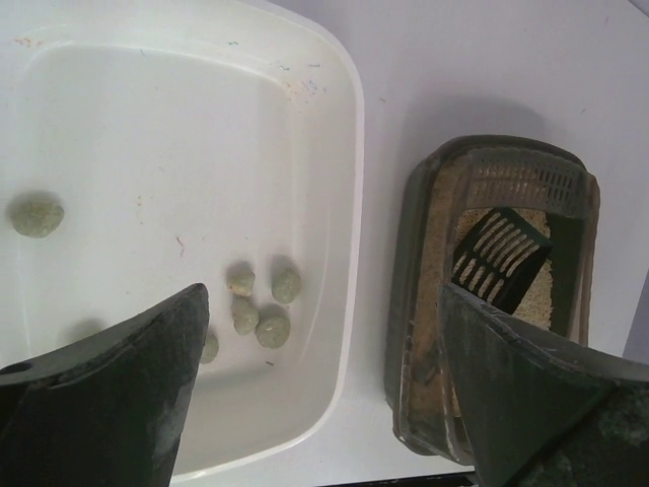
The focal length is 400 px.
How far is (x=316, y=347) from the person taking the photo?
382 millimetres

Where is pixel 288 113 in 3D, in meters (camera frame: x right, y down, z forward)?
(-0.037, -0.124, 0.373)

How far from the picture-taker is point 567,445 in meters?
0.069

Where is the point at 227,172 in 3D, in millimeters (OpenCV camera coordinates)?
(-91, -65, 359)

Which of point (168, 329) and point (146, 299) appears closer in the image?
point (168, 329)

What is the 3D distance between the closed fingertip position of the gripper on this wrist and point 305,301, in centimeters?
25.5

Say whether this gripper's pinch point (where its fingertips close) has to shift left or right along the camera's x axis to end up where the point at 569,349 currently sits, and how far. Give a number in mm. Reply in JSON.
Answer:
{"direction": "right", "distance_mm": 54}

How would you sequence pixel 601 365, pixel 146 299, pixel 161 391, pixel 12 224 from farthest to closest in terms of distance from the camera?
1. pixel 146 299
2. pixel 12 224
3. pixel 161 391
4. pixel 601 365

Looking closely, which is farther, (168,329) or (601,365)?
(168,329)

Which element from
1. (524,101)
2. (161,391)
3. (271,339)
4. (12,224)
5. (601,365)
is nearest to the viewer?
(601,365)

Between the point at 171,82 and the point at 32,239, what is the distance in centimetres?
16.7

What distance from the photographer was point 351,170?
334 mm

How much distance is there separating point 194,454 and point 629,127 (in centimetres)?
72.4

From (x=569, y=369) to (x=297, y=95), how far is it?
13.76 inches

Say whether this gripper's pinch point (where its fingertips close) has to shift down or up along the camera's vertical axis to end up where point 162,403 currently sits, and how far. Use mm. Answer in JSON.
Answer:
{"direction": "down", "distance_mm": 26}

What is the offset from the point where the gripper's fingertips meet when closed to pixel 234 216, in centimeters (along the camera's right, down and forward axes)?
(-8.4, -4.4, 21.9)

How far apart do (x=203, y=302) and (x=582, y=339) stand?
519mm

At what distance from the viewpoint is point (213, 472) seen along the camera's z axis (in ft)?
1.033

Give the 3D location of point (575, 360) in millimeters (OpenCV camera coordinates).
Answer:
(48, 22, 75)

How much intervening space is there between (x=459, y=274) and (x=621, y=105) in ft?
1.282

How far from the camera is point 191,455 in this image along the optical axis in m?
0.323

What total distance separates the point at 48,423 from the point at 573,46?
2.155 ft

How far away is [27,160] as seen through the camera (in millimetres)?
296

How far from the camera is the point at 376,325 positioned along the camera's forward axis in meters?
0.454

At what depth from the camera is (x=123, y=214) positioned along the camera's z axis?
32.9cm

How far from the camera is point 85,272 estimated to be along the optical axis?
1.064 ft
